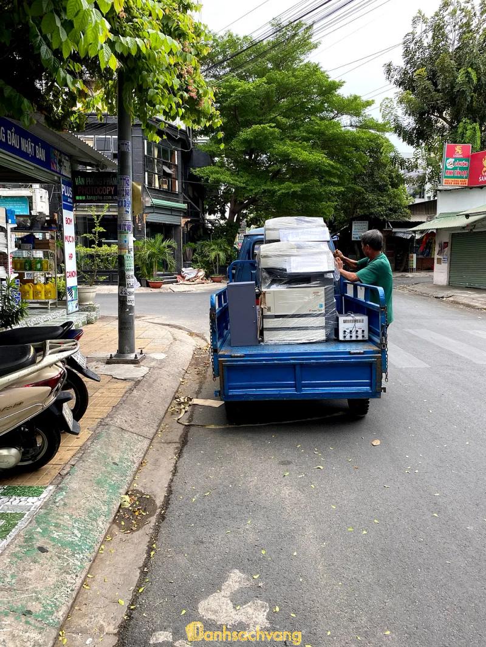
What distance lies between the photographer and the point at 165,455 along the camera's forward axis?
4.55 meters

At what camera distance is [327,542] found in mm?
3062

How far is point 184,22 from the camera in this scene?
5.81m

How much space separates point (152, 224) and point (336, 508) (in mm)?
24884

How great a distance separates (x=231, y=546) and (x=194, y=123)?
5931mm

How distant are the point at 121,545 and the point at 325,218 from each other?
29.1 m

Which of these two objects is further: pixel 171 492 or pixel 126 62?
pixel 126 62

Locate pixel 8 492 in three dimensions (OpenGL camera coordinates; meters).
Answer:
(-1.62, -1.17, -3.45)

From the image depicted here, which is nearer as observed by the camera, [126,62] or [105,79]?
[126,62]

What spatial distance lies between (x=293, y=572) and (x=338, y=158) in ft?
87.1

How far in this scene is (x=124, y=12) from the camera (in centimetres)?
467

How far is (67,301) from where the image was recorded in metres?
10.6

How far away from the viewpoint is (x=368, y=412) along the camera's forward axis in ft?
18.0

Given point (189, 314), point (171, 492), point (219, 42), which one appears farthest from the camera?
point (219, 42)

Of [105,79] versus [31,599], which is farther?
[105,79]

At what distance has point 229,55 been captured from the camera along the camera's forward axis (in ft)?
87.5

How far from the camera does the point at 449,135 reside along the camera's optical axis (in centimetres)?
2258

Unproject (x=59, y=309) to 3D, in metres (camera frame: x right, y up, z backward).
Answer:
(-3.94, 0.31, -10.76)

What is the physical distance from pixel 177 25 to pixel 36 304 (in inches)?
279

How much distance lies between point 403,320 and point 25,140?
8957mm

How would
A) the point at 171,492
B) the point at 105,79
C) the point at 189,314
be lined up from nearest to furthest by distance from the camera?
the point at 171,492 < the point at 105,79 < the point at 189,314

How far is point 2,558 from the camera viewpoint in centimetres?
271

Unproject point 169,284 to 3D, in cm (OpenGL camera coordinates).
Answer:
(-362, 189, -2453)
